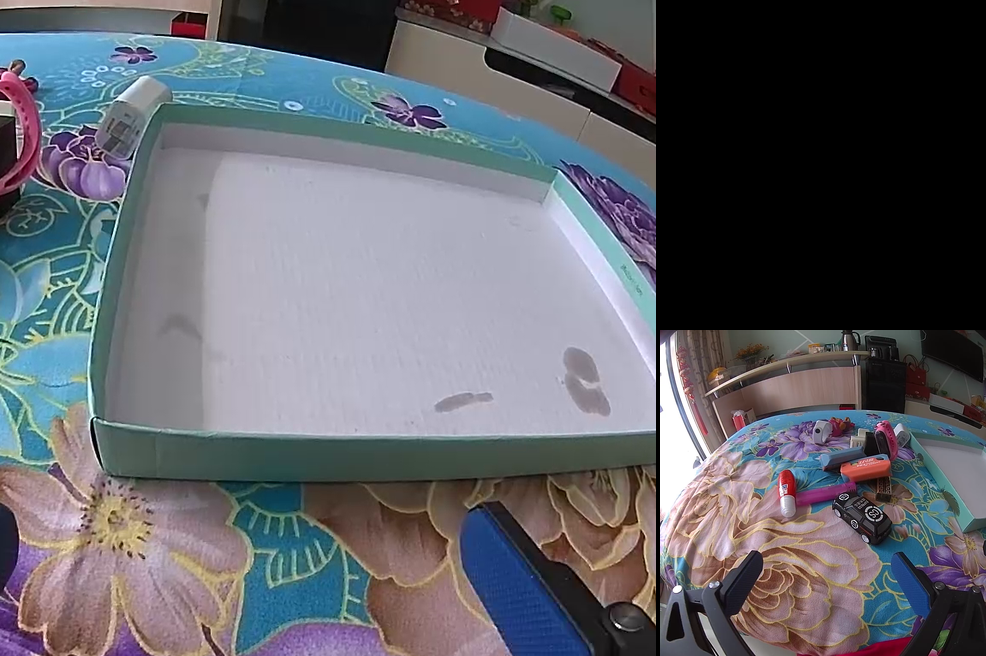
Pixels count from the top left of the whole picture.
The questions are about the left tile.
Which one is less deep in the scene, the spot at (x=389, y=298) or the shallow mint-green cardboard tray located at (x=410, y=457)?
The shallow mint-green cardboard tray located at (x=410, y=457) is nearer.

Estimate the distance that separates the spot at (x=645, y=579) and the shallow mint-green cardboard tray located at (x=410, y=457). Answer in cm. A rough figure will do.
It comes to 13 centimeters.

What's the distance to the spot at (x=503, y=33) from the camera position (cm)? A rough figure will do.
The depth is 131 centimeters.

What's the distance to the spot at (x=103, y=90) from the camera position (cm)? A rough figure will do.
That's 35 centimeters.

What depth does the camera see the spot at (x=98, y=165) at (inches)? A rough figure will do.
Depth: 11 inches.

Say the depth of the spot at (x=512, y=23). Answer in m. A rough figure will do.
1.27 meters from the camera.

